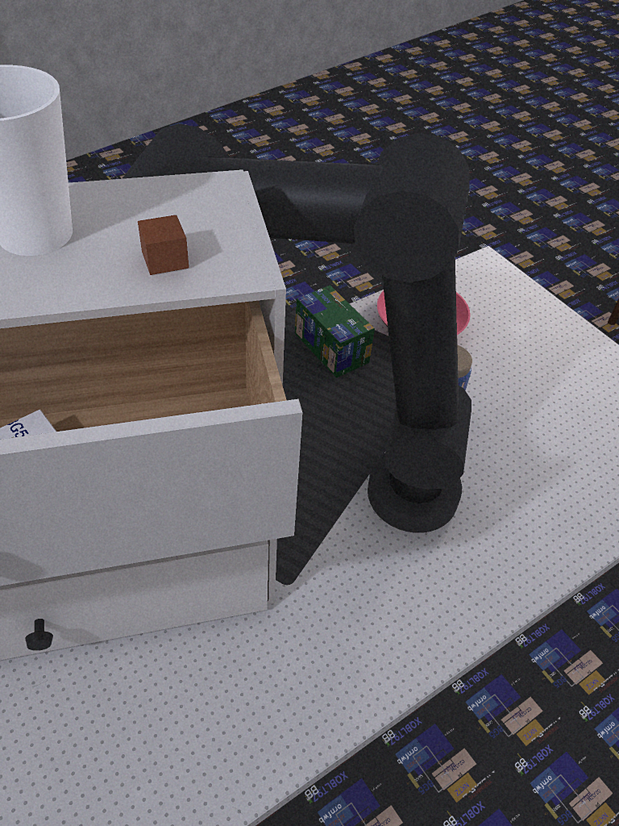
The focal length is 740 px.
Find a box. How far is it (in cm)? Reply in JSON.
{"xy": [334, 331], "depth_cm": 112.7}
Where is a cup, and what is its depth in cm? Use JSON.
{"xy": [32, 164], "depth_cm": 49.2}
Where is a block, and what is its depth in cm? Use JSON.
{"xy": [164, 244], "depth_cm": 52.5}
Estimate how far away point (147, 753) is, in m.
0.787
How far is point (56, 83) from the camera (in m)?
0.495
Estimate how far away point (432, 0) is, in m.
4.200
